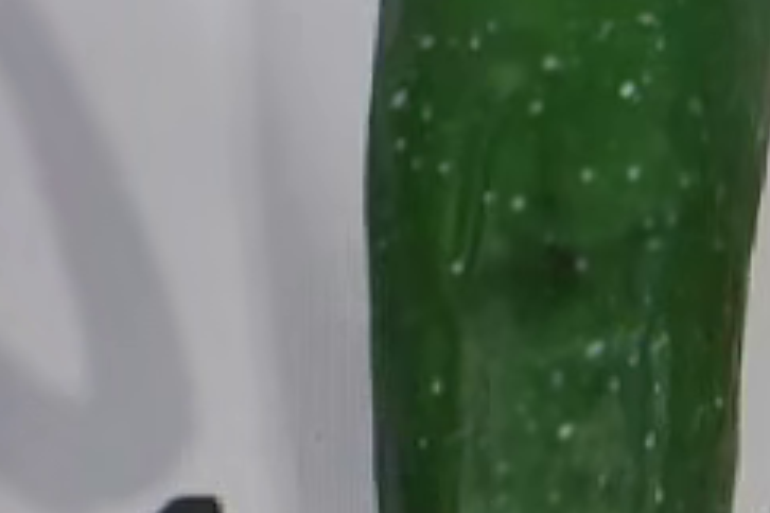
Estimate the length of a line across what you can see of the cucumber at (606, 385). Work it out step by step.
Real size ≈ 4.3 cm
Edge pixels: (374, 370), (736, 394)
Size in the image = √((736 − 374)² + (394 − 370)²) = 363 px
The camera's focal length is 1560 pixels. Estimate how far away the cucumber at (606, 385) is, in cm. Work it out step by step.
Depth = focal length × real size ÷ size in the image = 1560 × 4.3 ÷ 363 = 18.5 cm
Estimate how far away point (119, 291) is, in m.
0.233
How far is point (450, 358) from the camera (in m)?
0.178
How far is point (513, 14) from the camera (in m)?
0.169
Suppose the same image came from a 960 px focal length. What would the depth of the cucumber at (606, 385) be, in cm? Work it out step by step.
Depth = focal length × real size ÷ size in the image = 960 × 4.3 ÷ 363 = 11.4 cm
